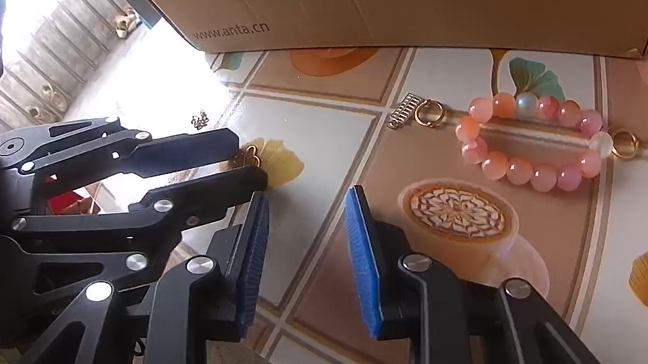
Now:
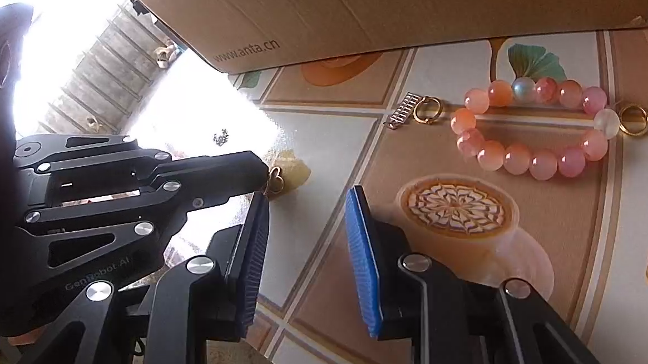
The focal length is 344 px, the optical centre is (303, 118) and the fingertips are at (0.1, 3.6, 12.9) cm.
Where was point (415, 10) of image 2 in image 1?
[425, 12]
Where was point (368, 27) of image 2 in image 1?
[371, 22]
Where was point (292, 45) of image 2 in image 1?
[284, 30]
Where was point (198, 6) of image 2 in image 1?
out of view
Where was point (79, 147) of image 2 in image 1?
[61, 136]
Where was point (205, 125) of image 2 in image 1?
[181, 106]
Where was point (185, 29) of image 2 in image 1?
[166, 2]
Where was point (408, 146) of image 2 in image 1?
[409, 148]
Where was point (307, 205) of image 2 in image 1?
[301, 199]
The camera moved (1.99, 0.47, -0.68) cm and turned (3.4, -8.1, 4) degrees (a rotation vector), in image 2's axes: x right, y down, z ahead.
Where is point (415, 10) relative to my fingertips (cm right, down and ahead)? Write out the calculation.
In image 1: (425, 12)
Lens distortion: significant, but it mostly cancels in the depth
Without the rotation = (425, 12) rotated by (-3.4, 8.1, -4) degrees = (473, 18)
Shift in x = 473 - 415 = 58 px
Pixels from centre = 473 - 303 = 170 px
Depth = (focal length · move right - pixels from centre · move ahead) / shift = (344 · 1.99 - 170 · (-0.68)) / 58 = (684.56 - (-115.6)) / 58 = 800.16 / 58 = 13.8 cm
Right of the camera ≈ 4.8 cm
Down from the camera ≈ -4.7 cm
From the fingertips = (right, down, depth) - fingertips = (4.8, -4.7, 13.8) - (0.1, 3.6, 12.9) = (4.7, -8.3, 0.9) cm
Would closing now pinch that exact spot? no
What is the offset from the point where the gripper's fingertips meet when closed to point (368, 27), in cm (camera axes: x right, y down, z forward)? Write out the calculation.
In image 1: (371, 22)
Lens distortion: small
Without the rotation = (371, 22) rotated by (-3.4, 8.1, -4) degrees = (415, 34)
Shift in x = 415 - 368 = 47 px
Pixels from centre = 415 - 303 = 112 px
Depth = (focal length · move right - pixels from centre · move ahead) / shift = (344 · 1.99 - 112 · (-0.68)) / 47 = (684.56 - (-76.16)) / 47 = 760.72 / 47 = 16.2 cm
Right of the camera ≈ 3.2 cm
Down from the camera ≈ -4.4 cm
From the fingertips = (right, down, depth) - fingertips = (3.2, -4.4, 16.2) - (0.1, 3.6, 12.9) = (3.1, -8.0, 3.3) cm
Would closing now pinch that exact spot? no
